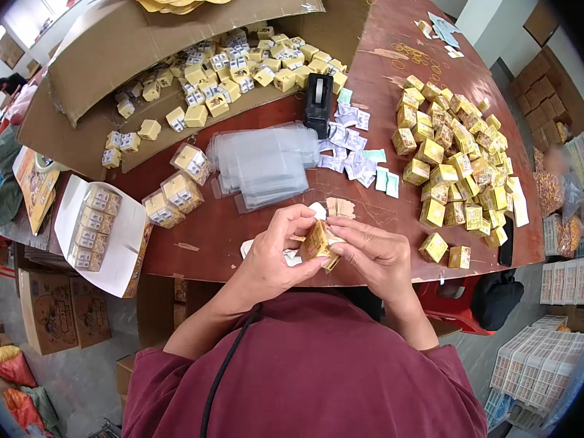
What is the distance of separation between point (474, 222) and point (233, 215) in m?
0.544

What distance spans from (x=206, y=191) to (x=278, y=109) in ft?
0.855

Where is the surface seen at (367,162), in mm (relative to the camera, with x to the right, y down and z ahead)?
(168, -124, 463)

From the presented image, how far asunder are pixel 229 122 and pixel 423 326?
56.6cm

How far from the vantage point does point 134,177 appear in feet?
1.480

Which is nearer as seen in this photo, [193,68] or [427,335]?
[427,335]

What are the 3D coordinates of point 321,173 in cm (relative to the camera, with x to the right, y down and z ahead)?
(6.2, -9.7, 46.6)

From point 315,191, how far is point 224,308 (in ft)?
0.951

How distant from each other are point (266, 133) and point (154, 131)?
0.289m

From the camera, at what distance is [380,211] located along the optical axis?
450 mm

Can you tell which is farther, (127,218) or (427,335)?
(127,218)

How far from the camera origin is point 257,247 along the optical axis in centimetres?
26.4

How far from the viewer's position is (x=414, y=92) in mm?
472

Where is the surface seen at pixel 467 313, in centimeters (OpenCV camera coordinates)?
(65.8, 34.3, 58.0)

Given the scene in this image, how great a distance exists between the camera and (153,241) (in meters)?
0.424

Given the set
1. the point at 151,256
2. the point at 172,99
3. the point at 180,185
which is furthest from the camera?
the point at 172,99

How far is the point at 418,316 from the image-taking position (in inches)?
10.53

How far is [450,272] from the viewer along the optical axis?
423 millimetres

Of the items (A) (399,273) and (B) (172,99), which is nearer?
(A) (399,273)

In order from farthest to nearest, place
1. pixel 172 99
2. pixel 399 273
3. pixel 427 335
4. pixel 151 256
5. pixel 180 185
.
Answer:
1. pixel 172 99
2. pixel 151 256
3. pixel 180 185
4. pixel 427 335
5. pixel 399 273

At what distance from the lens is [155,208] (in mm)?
358

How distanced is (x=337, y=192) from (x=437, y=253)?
0.838 ft

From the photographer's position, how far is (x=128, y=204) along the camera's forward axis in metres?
0.426
